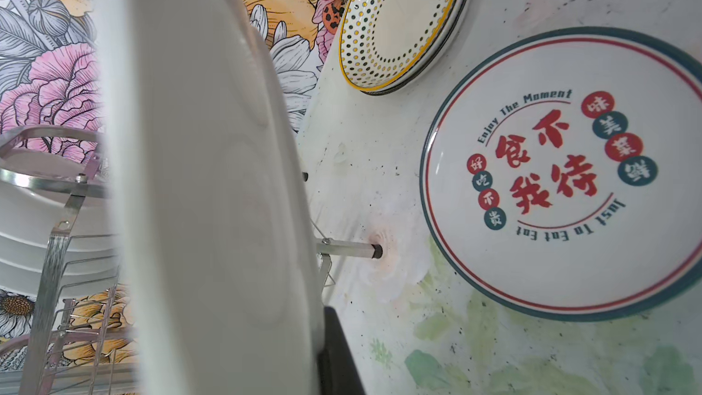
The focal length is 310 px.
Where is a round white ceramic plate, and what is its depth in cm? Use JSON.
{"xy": [587, 175], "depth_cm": 22.2}
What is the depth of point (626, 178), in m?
0.205
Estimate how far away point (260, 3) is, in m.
0.556
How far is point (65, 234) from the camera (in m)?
0.243
